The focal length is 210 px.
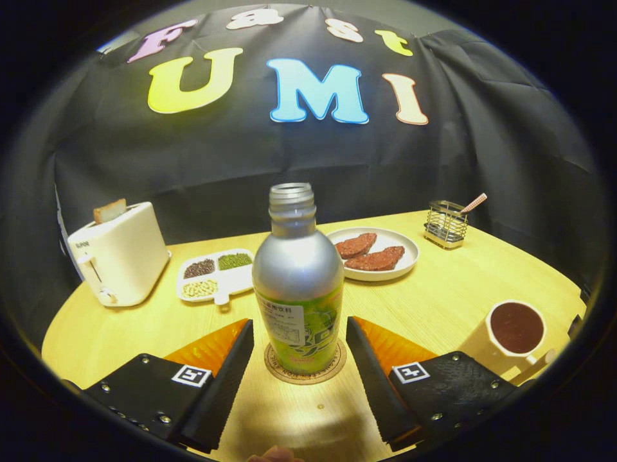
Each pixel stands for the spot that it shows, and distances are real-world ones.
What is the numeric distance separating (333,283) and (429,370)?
0.250 feet

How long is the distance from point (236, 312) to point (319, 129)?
561 mm

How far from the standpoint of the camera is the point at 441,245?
433 mm

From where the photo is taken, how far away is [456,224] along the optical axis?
0.460m

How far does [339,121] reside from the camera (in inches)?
21.74

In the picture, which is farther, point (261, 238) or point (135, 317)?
point (261, 238)

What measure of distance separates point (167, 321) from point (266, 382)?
0.169 metres

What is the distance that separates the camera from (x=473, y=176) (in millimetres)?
806

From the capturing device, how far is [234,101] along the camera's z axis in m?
0.437

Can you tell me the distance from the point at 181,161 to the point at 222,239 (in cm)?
26.4

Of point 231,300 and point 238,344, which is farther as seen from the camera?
point 231,300

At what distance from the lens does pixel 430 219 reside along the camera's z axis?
20.07 inches

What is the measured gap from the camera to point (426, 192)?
74.9 cm

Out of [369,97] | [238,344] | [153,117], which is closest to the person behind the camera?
[238,344]

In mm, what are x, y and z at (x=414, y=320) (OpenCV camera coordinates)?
(141, 133, 228)

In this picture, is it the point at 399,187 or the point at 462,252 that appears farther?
the point at 399,187

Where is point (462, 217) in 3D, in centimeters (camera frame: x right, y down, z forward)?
(38.5, -4.4, 42.4)

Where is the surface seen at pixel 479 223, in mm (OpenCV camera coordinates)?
(773, -49, 718)

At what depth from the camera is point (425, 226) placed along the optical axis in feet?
1.680

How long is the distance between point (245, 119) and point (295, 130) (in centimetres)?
14.4

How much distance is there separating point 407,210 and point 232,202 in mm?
618

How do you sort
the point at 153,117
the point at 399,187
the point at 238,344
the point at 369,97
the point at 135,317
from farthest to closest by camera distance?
the point at 399,187 → the point at 369,97 → the point at 153,117 → the point at 135,317 → the point at 238,344

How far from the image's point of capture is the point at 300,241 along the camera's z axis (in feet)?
0.369
